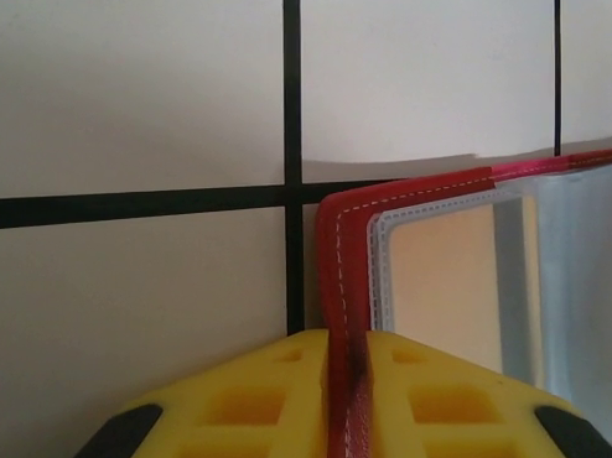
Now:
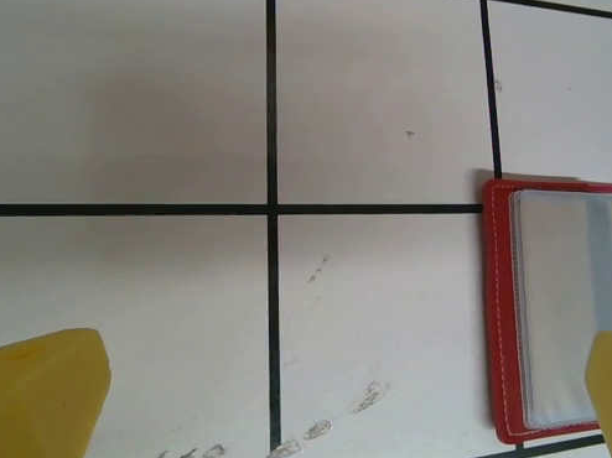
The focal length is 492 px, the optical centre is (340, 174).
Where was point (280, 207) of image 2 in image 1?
out of view
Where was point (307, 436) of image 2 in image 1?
out of view
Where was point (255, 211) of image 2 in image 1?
out of view
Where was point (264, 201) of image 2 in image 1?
out of view
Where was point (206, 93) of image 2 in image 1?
out of view
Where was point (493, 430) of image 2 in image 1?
out of view
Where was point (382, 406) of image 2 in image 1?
out of view
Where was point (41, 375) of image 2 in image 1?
on the gripper
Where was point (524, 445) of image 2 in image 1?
out of view
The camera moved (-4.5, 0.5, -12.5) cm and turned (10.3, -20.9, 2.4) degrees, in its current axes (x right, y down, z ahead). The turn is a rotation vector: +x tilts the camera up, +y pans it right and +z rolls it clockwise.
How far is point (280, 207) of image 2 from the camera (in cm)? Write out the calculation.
In image 1: out of view, so can't triangulate
Depth by eye ≈ 18.3 cm
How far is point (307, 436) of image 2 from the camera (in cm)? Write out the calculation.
In image 1: out of view, so can't triangulate
Depth by eye ≈ 17.3 cm
